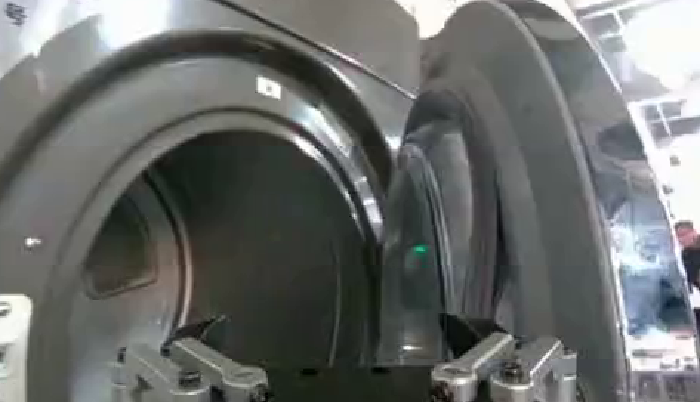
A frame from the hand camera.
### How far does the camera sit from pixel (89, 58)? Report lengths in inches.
14.3 inches

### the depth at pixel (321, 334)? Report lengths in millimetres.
659 millimetres

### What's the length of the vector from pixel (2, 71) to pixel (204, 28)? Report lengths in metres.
0.178 metres

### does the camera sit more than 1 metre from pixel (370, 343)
No

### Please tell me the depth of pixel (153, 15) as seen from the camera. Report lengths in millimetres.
403 millimetres

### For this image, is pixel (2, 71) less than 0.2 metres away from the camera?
No

